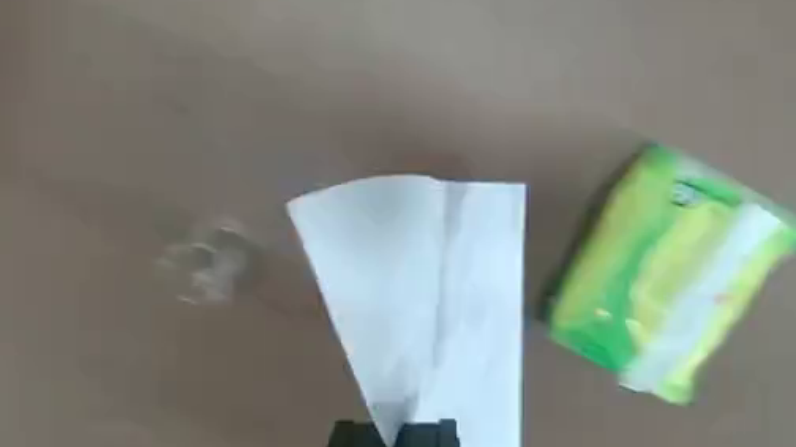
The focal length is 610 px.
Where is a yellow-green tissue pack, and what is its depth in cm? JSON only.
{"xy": [684, 245], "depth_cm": 33.4}
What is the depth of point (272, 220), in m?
0.401
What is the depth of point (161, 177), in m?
0.394
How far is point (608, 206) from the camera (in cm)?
37.5
